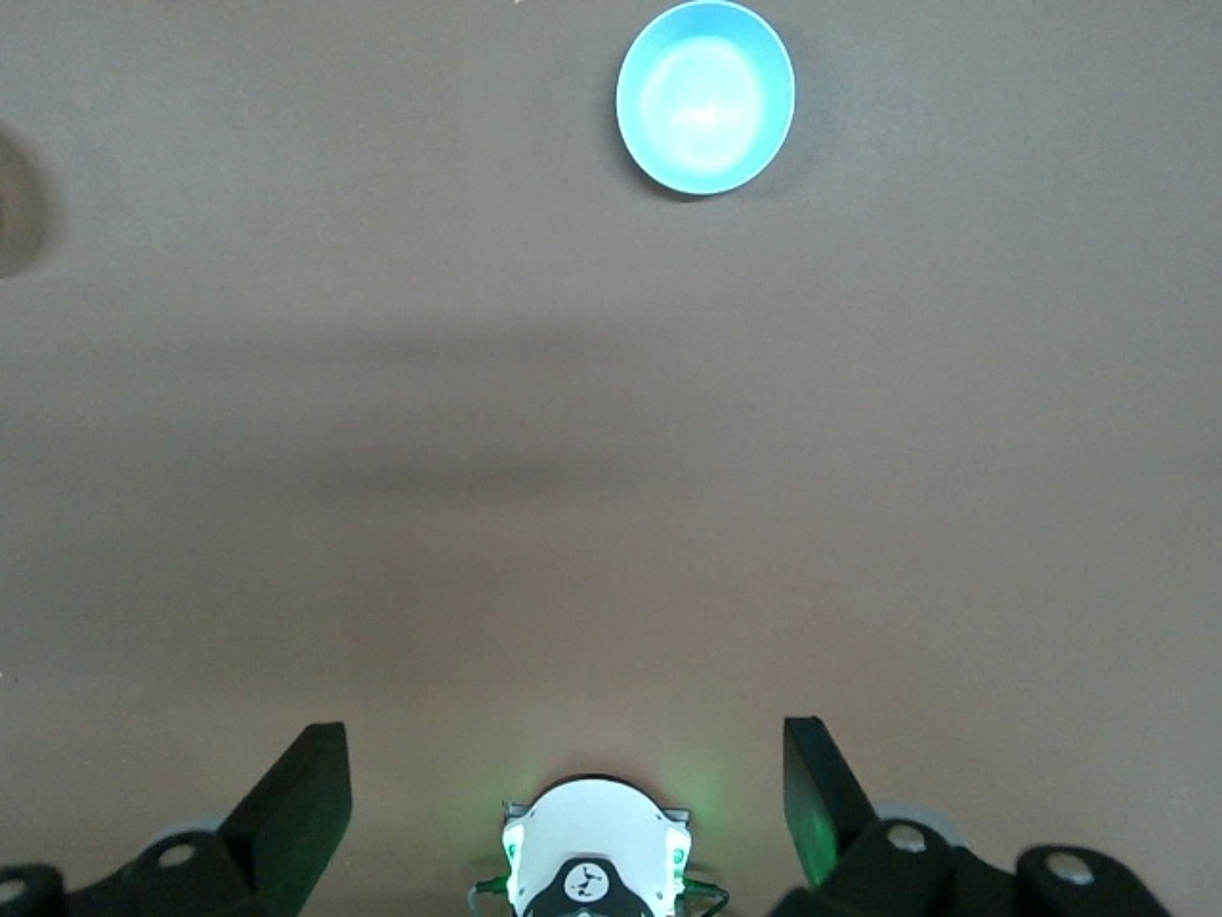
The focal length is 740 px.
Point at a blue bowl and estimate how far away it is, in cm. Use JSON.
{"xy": [707, 98], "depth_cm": 53.5}
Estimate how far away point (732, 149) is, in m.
0.545
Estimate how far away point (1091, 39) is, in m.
0.516
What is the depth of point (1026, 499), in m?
0.626
